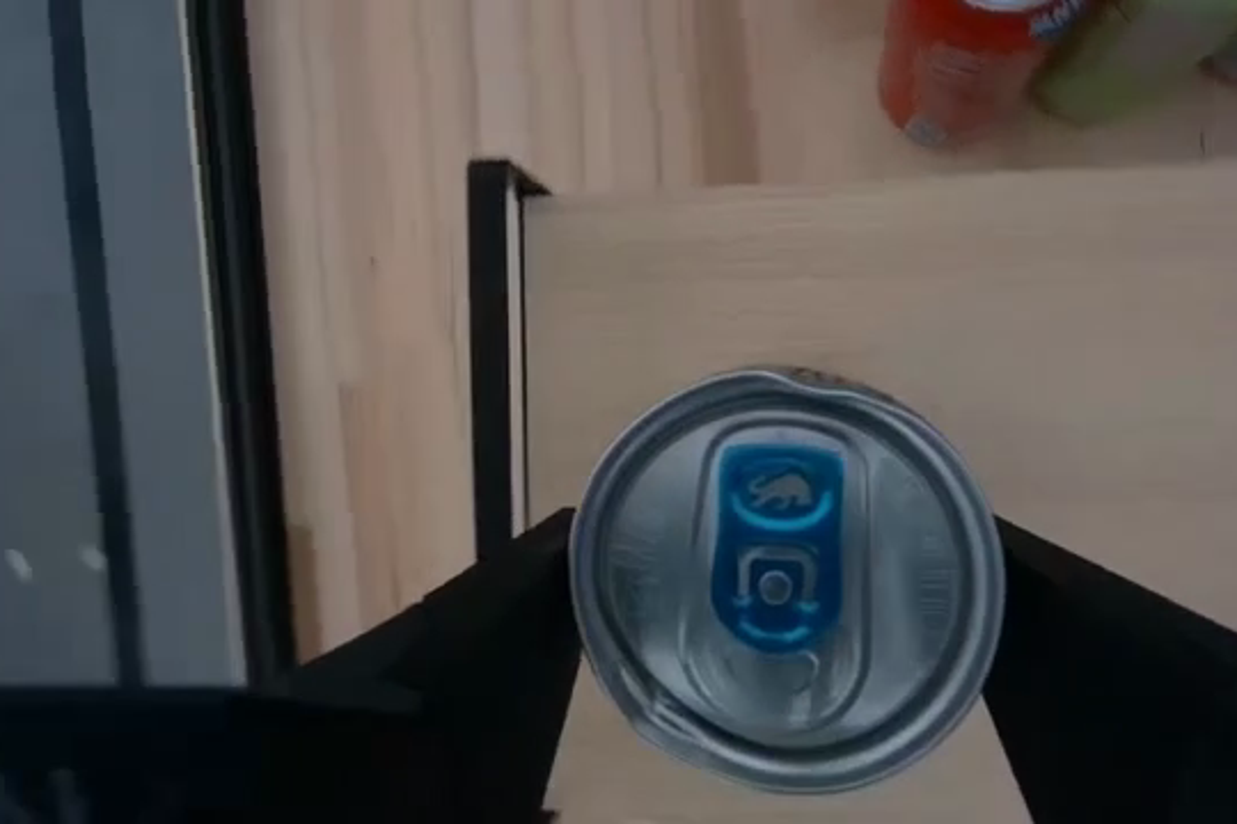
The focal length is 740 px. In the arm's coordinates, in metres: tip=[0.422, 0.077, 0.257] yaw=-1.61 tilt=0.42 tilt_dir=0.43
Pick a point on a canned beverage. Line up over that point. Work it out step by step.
Canned beverage: pixel (789, 587)
Spot straight below the gripper: (774, 547)
Error right in the picture ≈ 0.005 m
Error up in the picture ≈ -0.001 m
Picture right, in the arm's axes = (cos(yaw), sin(yaw)) = (cos(-1.61), sin(-1.61)) = (-0.039, -0.999)
Picture up, in the arm's axes = (-sin(yaw), cos(yaw)) = (0.999, -0.039)
Move = error right × picture right + error up × picture up = 0.005 × (-0.039, -0.999) + (-0.001) × (0.999, -0.039) = (-0.001, -0.005) m
Goal = tip + move = (0.422, 0.077) + (-0.001, -0.005) = (0.421, 0.072) m
Length of the move = √((-0.001)² + (-0.005)²) = 0.005 m
Lined up before moving (within 0.02 m)? 0.005 < 0.02, so yes
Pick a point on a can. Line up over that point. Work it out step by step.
Can: pixel (967, 46)
Spot straight below the gripper: (774, 547)
Error right in the picture ≈ 0.048 m
Error up in the picture ≈ 0.142 m
Picture right, in the arm's axes = (cos(yaw), sin(yaw)) = (cos(-1.61), sin(-1.61)) = (-0.039, -0.999)
Picture up, in the arm's axes = (-sin(yaw), cos(yaw)) = (0.999, -0.039)
Move = error right × picture right + error up × picture up = 0.048 × (-0.039, -0.999) + 0.142 × (0.999, -0.039) = (0.140, -0.053) m
Goal = tip + move = (0.422, 0.077) + (0.140, -0.053) = (0.562, 0.024) m
Length of the move = √(0.140² + (-0.053)²) = 0.150 m
Lined up before moving (within 0.02 m)? 0.150 ≥ 0.02, so no
